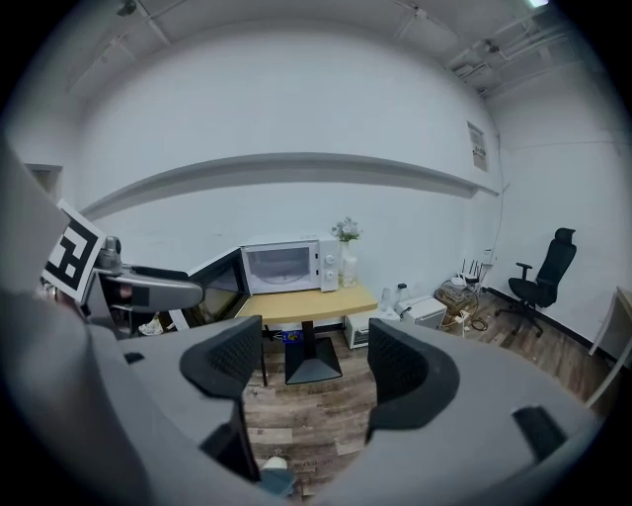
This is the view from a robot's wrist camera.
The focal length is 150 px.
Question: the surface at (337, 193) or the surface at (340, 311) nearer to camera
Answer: the surface at (340, 311)

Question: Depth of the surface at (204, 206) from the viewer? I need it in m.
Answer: ~0.930 m

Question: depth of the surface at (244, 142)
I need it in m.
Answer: ~0.754 m

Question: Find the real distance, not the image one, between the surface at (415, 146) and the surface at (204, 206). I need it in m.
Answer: ~1.673 m

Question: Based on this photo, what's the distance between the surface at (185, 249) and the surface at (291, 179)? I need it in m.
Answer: ~1.006 m

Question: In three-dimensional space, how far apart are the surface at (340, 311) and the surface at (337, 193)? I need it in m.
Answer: ~0.827 m

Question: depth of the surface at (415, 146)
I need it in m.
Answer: ~0.909 m

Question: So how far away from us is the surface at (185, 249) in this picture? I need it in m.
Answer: ~0.966 m

